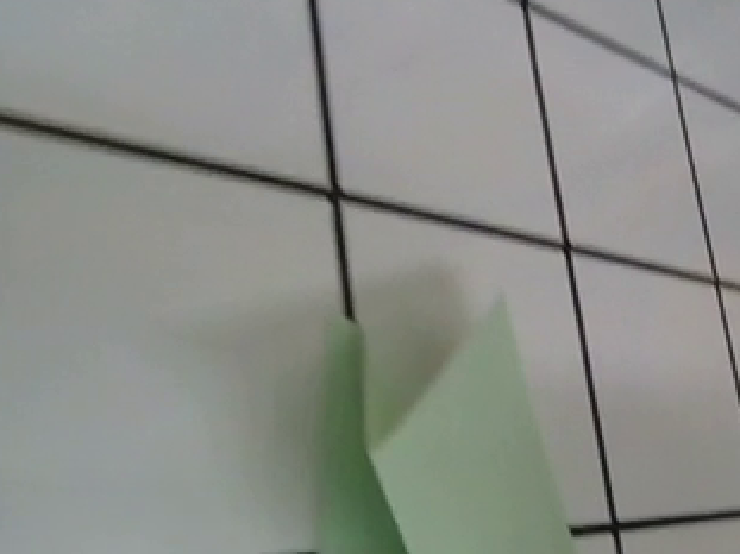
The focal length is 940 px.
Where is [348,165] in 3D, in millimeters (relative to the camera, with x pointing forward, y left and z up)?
(281, 5, 32)

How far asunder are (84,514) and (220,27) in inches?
5.33

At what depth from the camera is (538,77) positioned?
0.357 m

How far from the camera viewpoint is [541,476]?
0.931ft

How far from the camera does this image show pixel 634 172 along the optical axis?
14.88 inches

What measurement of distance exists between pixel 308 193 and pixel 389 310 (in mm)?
39

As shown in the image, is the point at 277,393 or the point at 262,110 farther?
the point at 262,110

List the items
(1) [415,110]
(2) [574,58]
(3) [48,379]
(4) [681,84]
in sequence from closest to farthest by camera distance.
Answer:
(3) [48,379], (1) [415,110], (2) [574,58], (4) [681,84]

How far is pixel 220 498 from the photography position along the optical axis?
0.220m

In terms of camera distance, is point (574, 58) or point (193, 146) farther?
point (574, 58)

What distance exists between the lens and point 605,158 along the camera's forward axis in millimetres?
368

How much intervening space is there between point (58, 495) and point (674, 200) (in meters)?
0.283

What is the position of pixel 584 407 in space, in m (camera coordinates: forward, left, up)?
(0.310, -0.072, -0.044)

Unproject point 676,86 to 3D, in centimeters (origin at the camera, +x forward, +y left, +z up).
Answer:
(42.6, -14.0, 8.7)

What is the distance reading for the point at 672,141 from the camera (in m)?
0.406

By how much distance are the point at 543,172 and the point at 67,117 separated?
16.9 cm

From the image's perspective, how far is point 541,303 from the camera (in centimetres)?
31.5

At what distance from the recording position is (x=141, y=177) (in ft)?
0.780

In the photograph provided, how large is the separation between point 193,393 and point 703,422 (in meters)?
0.214

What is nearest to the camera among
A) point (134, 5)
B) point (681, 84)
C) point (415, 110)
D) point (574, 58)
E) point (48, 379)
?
point (48, 379)

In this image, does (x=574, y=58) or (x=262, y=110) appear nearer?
(x=262, y=110)

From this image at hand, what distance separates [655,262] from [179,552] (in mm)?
231

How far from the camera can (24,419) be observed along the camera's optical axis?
20.1cm
